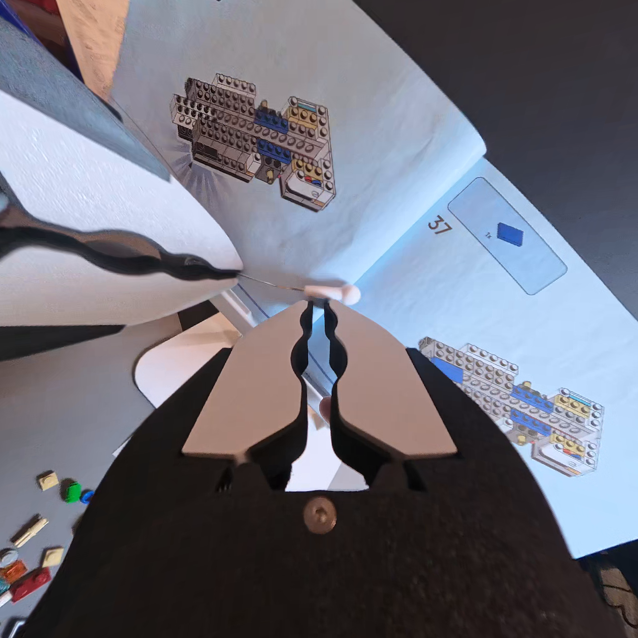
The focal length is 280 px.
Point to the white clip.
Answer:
(333, 292)

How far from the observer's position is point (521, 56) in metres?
0.111

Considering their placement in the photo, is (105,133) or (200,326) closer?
(105,133)

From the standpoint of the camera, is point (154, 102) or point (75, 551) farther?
point (154, 102)

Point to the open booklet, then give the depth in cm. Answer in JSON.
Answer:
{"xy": [401, 152], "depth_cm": 12.0}

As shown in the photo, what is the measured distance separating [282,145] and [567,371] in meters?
0.166

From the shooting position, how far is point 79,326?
99 mm

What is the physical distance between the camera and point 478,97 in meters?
0.118

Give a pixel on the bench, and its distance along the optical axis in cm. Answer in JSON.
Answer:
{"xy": [79, 401], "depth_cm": 22.3}

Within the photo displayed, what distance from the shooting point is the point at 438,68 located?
12.3 centimetres

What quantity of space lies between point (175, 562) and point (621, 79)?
0.190 m

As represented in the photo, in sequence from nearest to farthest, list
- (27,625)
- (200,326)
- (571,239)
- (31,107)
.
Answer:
(27,625) → (31,107) → (571,239) → (200,326)

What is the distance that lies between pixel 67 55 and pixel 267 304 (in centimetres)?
54.8

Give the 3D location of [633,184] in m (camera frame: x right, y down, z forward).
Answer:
(0.116, -0.049, 0.102)

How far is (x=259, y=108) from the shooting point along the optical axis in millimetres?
142

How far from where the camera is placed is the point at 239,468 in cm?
6.0

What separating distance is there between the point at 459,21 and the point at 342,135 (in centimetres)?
6.5

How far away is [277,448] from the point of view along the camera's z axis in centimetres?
6.8

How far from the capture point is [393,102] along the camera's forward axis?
0.119 meters

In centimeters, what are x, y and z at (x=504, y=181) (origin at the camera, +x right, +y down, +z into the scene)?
(7.8, -5.8, 11.7)
